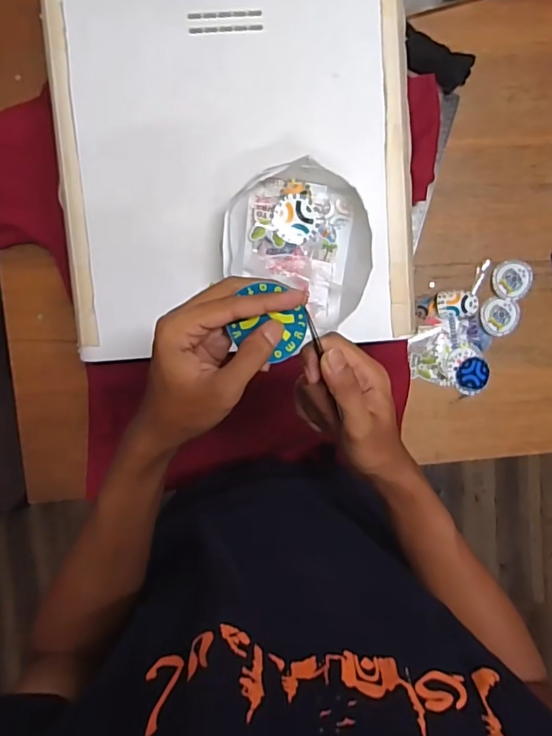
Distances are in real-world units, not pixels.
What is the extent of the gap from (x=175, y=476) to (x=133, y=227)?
0.351 m

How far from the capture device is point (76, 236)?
57.1 cm

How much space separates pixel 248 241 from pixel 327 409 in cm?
25.7

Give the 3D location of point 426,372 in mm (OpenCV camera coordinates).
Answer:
(231, 7, 755)

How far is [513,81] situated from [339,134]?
1.198 ft

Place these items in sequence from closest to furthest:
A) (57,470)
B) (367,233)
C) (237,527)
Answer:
(237,527)
(367,233)
(57,470)

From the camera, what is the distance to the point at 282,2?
548mm

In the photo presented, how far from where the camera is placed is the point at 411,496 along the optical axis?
0.400 metres

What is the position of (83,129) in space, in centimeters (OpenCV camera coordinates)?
(-21.7, -27.0, 55.5)

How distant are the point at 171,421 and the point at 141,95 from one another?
413 mm

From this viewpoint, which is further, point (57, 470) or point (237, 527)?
point (57, 470)

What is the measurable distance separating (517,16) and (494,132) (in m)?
0.165

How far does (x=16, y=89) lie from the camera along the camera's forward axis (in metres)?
0.714

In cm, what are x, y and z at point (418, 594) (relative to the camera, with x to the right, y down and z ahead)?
(11.3, 18.0, 39.0)

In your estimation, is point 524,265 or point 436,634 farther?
point 524,265

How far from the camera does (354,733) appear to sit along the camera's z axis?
0.270 m

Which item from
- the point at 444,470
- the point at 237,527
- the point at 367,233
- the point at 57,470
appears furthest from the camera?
the point at 444,470

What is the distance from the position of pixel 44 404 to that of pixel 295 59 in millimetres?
577

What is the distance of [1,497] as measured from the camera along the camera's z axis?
3.530ft

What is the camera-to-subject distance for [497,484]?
1.591m

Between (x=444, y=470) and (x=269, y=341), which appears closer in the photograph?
(x=269, y=341)

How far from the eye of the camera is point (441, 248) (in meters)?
0.746

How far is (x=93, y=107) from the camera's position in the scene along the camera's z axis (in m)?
0.553
